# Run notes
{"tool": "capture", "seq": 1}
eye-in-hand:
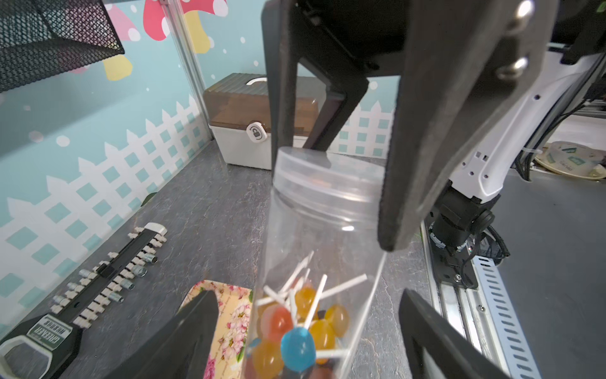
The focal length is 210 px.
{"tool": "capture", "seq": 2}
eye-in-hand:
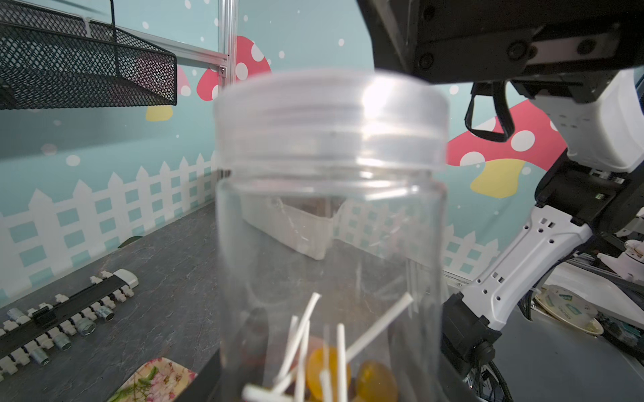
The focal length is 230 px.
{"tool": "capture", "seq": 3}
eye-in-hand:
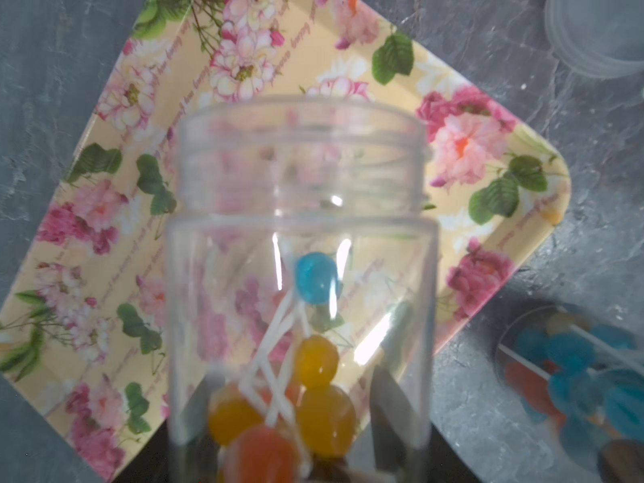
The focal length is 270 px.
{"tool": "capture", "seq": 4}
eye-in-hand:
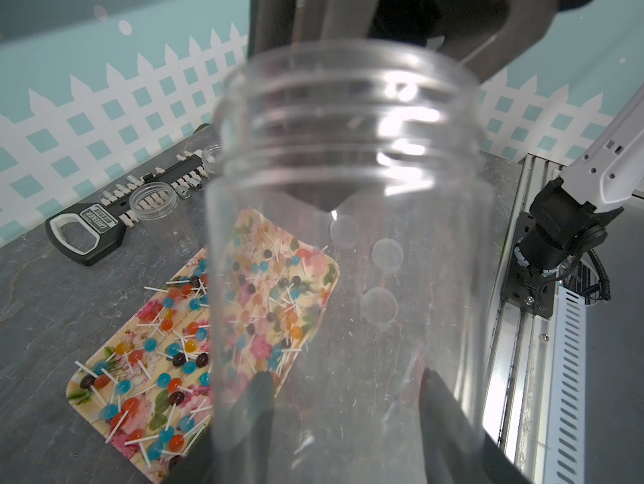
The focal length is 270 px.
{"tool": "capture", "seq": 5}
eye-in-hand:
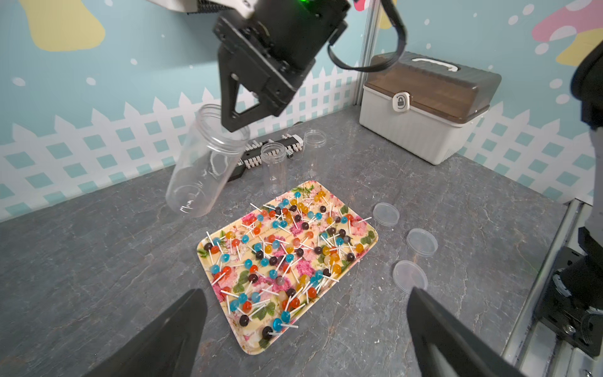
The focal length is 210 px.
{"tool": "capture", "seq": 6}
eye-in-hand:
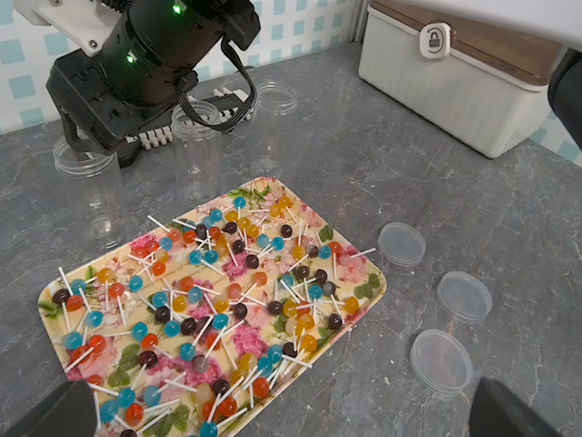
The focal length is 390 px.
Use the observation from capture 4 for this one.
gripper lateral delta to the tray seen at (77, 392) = left 30.0 centimeters
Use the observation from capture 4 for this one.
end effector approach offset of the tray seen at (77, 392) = 13.4 centimeters
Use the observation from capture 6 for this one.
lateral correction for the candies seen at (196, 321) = left 7.7 centimeters
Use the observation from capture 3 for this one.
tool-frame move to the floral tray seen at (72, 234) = left 14.6 centimeters, up 0.8 centimeters and forward 9.5 centimeters
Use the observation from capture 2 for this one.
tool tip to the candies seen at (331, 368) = 4.8 centimeters
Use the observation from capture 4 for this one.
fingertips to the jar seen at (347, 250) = 6.1 centimeters
